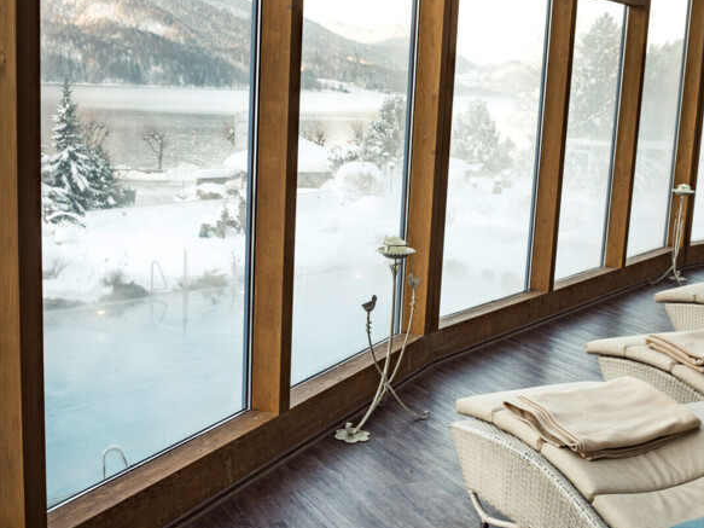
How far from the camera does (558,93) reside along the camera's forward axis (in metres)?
5.81

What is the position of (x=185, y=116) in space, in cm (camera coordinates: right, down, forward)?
(-64, -57, 306)

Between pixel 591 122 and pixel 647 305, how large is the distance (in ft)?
5.06

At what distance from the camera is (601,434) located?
2.83 metres

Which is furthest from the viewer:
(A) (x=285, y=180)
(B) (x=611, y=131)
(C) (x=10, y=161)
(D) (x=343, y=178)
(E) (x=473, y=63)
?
(B) (x=611, y=131)

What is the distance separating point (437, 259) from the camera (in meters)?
4.84

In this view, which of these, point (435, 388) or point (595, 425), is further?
point (435, 388)

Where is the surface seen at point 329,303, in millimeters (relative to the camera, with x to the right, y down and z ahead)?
(-119, 200, 4101)

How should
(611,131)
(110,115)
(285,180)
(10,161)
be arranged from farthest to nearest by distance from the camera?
(611,131) → (285,180) → (110,115) → (10,161)

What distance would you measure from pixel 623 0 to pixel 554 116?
4.34ft

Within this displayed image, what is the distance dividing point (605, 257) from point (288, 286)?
4343 mm

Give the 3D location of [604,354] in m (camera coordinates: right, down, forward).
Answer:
(1.27, 0.45, 4.19)

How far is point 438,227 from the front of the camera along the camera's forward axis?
15.7ft

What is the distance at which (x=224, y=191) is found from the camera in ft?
10.8

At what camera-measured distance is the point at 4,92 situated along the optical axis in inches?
86.1

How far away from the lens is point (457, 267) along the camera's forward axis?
522cm

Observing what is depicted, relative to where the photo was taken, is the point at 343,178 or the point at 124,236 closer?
the point at 124,236

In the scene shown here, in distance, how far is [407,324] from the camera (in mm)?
4815

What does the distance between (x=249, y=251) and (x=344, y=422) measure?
1091 mm

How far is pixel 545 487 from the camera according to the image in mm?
2769

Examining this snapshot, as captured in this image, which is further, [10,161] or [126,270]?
[126,270]

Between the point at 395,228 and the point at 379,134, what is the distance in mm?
579

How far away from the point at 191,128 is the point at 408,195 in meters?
1.88
